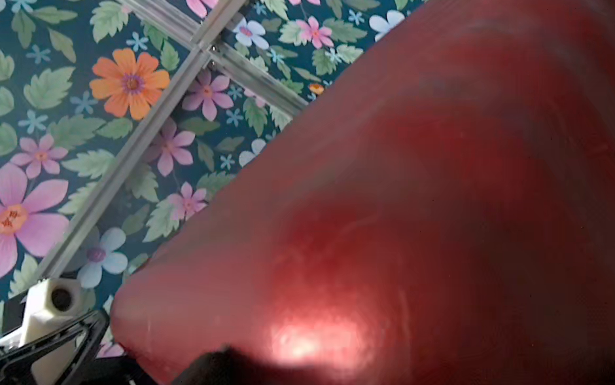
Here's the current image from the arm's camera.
> What is the direct line distance between pixel (530, 33) and pixel (17, 125), in inches?
33.4 inches
> What is the direct line distance between pixel (309, 357) and pixel (398, 365), in inches?
0.7 inches
> What is the direct line distance between pixel (112, 171) and pixel (7, 230), in inches?
5.7 inches
> Farther one, pixel (530, 33) or pixel (112, 171)?
pixel (112, 171)
> Report the depth value at pixel (309, 357). In inches, please.
3.4 inches
> Estimate the distance from the camera to pixel (297, 31). In inches, please.
30.8 inches
> What's the distance to pixel (7, 230) from the camera position, in inches?
31.1 inches
> Would you say pixel (17, 125) or pixel (398, 365) is farther from the camera?
pixel (17, 125)
